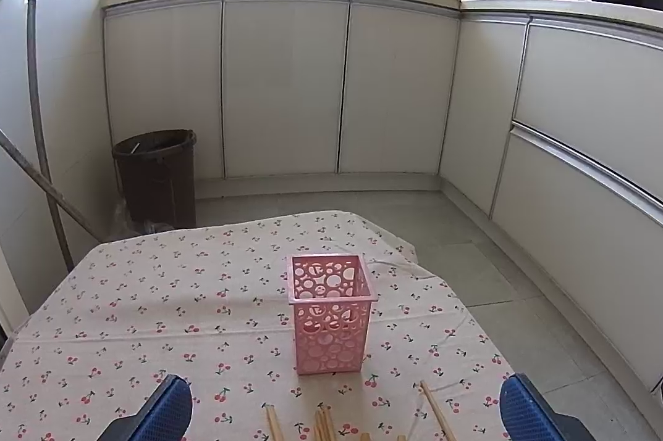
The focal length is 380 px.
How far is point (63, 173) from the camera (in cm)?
74.2
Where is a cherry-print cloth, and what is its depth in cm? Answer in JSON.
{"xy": [150, 339], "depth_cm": 39.6}
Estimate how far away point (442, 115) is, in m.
1.293
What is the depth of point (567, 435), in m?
0.076
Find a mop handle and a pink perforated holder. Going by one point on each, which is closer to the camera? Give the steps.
Mop handle: at (38, 131), depth ≈ 49.0 cm
Pink perforated holder: at (329, 317), depth ≈ 34.0 cm
Depths: 34.0 < 49.0
Answer: pink perforated holder
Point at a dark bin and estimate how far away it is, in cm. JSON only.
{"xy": [157, 176], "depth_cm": 91.5}
